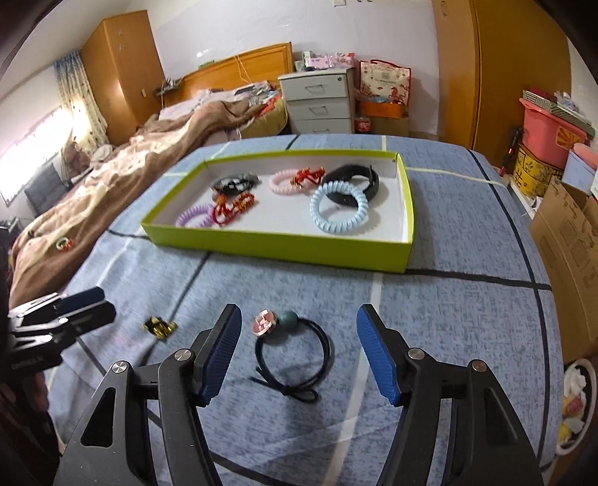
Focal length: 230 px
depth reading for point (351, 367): 12 cm
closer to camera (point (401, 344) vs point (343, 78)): point (401, 344)
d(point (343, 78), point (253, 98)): 61 cm
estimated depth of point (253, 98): 125 cm
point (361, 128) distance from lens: 129 cm
